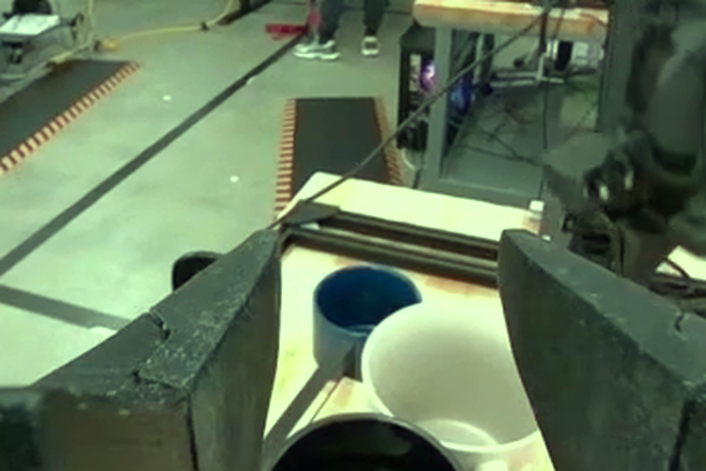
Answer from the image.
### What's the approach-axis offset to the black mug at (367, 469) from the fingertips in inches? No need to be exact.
5 inches

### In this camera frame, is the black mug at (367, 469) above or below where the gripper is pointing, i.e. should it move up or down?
Down

